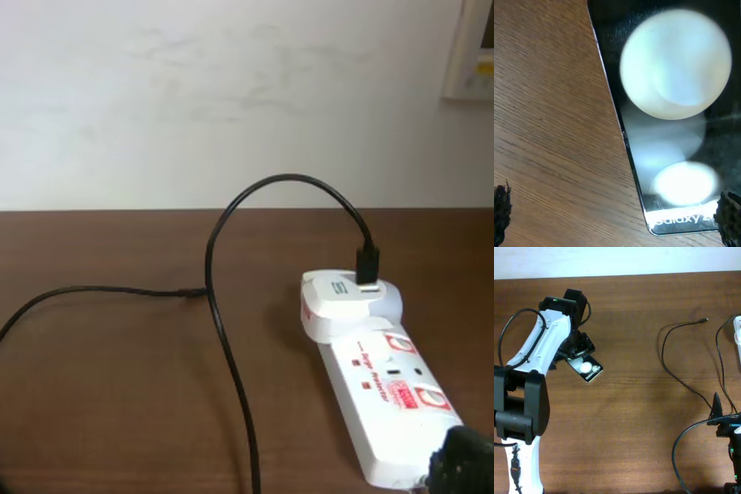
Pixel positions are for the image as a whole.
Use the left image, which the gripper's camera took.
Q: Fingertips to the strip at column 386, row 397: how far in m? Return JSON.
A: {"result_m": 0.238}
